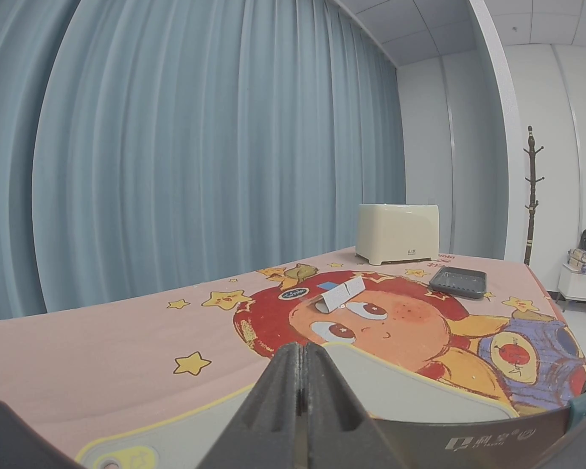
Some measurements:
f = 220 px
* **true distance pixel (x=343, y=116) to pixel (x=144, y=172) (meters):** 1.449
* **depth to pixel (x=239, y=206) (meters):** 1.000
* **depth to pixel (x=144, y=172) (meters):** 0.709
